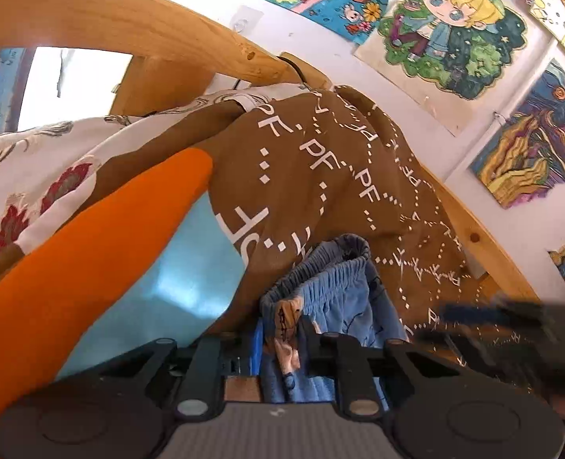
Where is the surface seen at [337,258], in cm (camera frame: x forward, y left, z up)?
(19.5, -3.7, -1.9)

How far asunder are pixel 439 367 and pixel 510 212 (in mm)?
601

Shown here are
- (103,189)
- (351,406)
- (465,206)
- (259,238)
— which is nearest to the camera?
(351,406)

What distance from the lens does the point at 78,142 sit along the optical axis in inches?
5.66

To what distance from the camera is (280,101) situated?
0.205m

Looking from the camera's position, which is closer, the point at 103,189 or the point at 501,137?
the point at 103,189

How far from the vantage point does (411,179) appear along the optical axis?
1.225ft

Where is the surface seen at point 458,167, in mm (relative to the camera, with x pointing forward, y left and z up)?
(497, -349, 129)

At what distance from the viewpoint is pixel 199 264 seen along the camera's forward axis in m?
0.109

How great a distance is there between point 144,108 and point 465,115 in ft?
1.785

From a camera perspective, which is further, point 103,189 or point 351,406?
point 103,189

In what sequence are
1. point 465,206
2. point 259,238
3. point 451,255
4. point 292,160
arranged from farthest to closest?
point 465,206 > point 451,255 > point 292,160 > point 259,238

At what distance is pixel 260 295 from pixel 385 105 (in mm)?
504

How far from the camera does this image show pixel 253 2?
514 mm

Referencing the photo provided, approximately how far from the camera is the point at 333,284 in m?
0.176

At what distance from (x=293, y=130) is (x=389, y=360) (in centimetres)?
15.4

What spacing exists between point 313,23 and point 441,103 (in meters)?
0.304

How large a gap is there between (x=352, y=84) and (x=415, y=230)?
345 millimetres

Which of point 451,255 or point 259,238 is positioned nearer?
point 259,238

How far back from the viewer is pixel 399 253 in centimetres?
28.3

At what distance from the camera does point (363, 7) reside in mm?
452

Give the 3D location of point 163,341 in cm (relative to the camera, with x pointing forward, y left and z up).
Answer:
(8.9, 4.1, -3.8)

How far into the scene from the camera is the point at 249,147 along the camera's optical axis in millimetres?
149
